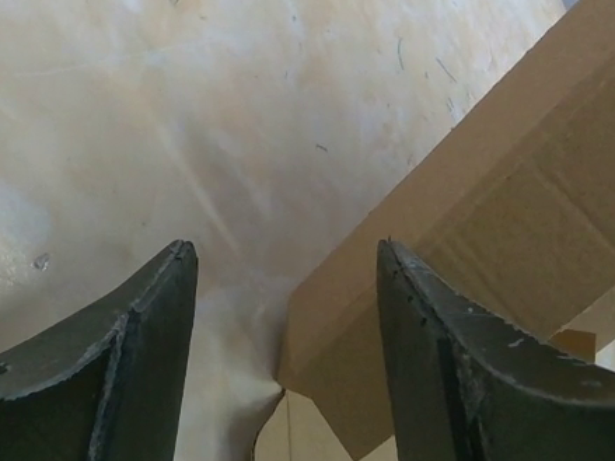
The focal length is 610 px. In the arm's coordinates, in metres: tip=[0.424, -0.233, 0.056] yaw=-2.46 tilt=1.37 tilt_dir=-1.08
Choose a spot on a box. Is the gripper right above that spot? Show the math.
Box: at (556, 194)
Spot straight below the gripper: (186, 284)
Offset right in the picture ≈ 0.044 m
Offset up in the picture ≈ 0.015 m
Picture right, in the arm's axes = (cos(yaw), sin(yaw)) = (cos(-2.46), sin(-2.46)) = (-0.777, -0.630)
Picture up, in the arm's axes = (-sin(yaw), cos(yaw)) = (0.630, -0.777)
Move = offset right × picture right + offset up × picture up = 0.044 × (-0.777, -0.630) + 0.015 × (0.630, -0.777) = (-0.025, -0.039) m
Target = tip + move = (0.424, -0.233) + (-0.025, -0.039) = (0.399, -0.272) m
Distance to move = √((-0.025)² + (-0.039)²) = 0.046 m
Lined up (within 0.02 m)? 0.046 ≥ 0.02, so no
